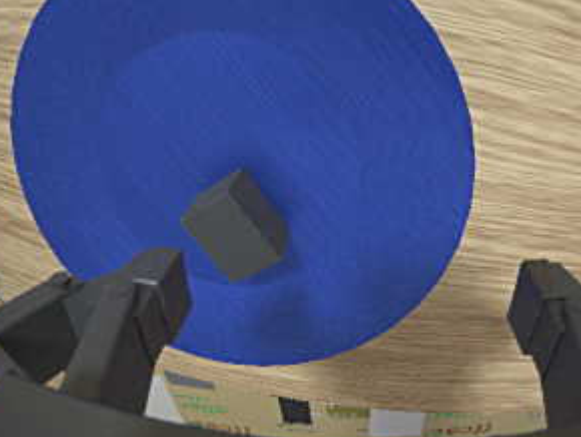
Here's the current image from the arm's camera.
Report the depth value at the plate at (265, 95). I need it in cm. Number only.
17.4
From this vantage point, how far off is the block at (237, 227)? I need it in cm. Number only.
17.6
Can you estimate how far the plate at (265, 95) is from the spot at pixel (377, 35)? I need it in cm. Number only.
5.4
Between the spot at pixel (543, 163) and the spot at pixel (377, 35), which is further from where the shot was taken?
spot at pixel (543, 163)
